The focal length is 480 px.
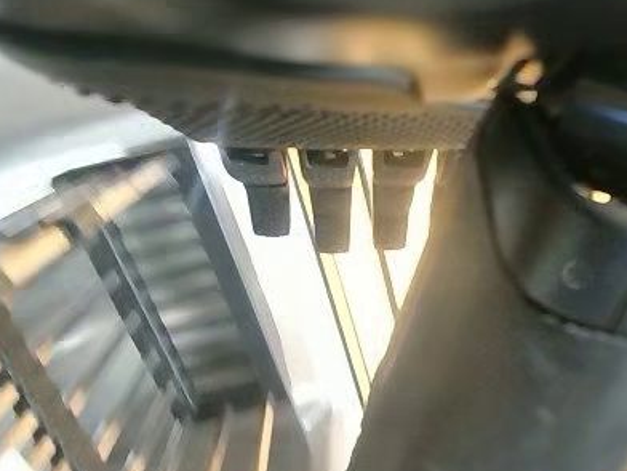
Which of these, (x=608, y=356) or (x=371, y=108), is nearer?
(x=608, y=356)

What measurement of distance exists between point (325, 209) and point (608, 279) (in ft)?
0.40

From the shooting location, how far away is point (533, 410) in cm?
4.7

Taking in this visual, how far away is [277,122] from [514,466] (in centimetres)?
5.9

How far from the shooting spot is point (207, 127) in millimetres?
83

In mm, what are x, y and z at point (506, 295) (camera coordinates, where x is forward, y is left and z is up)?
(46, -19, -6)

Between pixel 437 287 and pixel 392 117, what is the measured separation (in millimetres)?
30

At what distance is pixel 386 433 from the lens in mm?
61

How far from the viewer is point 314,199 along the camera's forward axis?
158mm

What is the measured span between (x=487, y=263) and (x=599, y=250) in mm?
11

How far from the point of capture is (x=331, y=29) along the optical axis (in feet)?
0.17

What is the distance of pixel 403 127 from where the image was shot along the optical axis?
0.08 m

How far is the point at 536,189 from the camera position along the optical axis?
1.70 inches

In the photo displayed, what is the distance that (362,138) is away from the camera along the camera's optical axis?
8.5 cm

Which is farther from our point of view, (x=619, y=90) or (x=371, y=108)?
(x=371, y=108)

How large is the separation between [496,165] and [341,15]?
0.81 inches

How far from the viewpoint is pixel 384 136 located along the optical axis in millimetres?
83

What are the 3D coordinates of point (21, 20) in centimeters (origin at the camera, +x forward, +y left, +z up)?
(5.6, 2.8, 2.1)

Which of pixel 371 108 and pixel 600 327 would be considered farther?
pixel 371 108

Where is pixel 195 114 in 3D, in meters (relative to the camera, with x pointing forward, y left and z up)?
(0.077, 0.017, 0.017)

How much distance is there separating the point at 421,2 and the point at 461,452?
0.05 m
